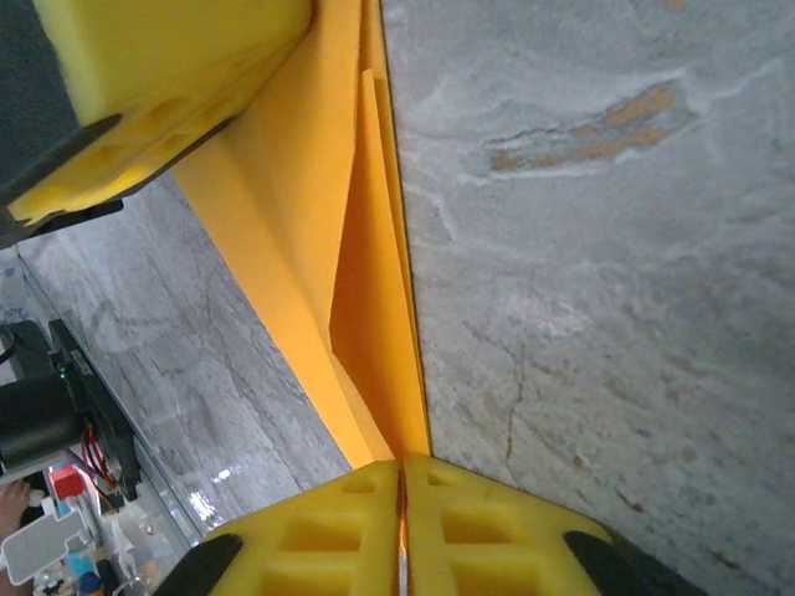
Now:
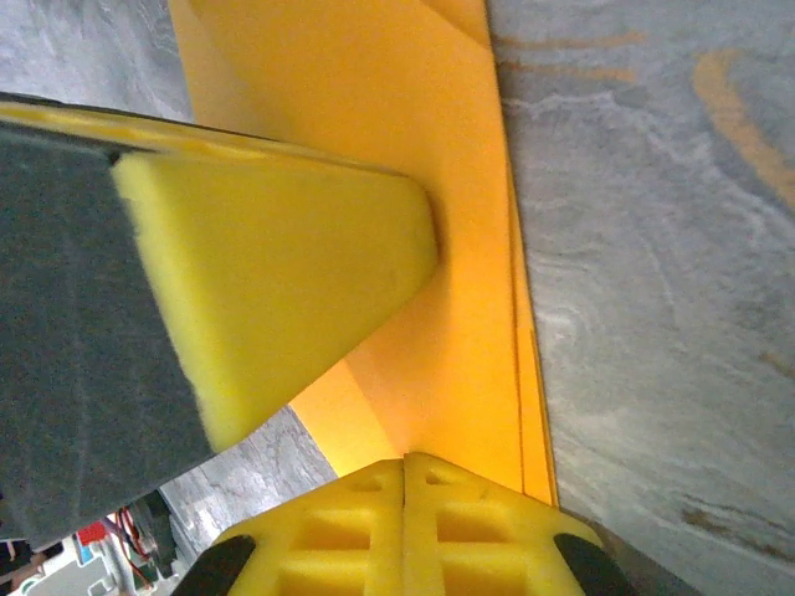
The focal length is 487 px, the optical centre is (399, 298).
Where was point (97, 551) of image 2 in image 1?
[74, 506]
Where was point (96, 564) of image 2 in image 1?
[73, 518]
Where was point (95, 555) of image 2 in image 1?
[71, 509]
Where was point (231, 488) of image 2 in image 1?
[176, 367]
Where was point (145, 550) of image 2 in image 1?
[112, 476]
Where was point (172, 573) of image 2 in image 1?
[136, 496]
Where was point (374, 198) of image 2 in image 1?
out of view
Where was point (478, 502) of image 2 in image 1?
moved
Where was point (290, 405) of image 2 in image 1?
[214, 238]
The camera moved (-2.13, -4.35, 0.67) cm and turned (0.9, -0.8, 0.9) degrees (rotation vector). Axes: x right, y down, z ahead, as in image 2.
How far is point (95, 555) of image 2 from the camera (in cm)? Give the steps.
In image 1: (71, 509)
Lens distortion: small
Without the rotation = (71, 509) rotated by (-0.9, 0.8, -0.9) degrees = (82, 521)
Parallax in y = 521 − 555 = -34 px
Pixels from centre = 521 − 298 = 223 px
Depth = (focal length × move down − pixels from centre × move ahead) / parallax = (487 × (-4.35) − 223 × 0.67) / (-34) = (-2118.45 − 149.41) / (-34) = -2267.86 / (-34) = 66.7 cm
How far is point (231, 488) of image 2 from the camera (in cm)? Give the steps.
In image 1: (176, 367)
Lens distortion: small
Without the rotation = (176, 367) rotated by (-0.9, 0.8, -0.9) degrees = (185, 378)
Parallax in y = 378 − 488 = -110 px
Pixels from centre = 378 − 298 = 80 px
Depth = (focal length × move down − pixels from centre × move ahead) / parallax = (487 × (-4.35) − 80 × 0.67) / (-110) = (-2118.45 − 53.6) / (-110) = -2172.05 / (-110) = 19.7 cm
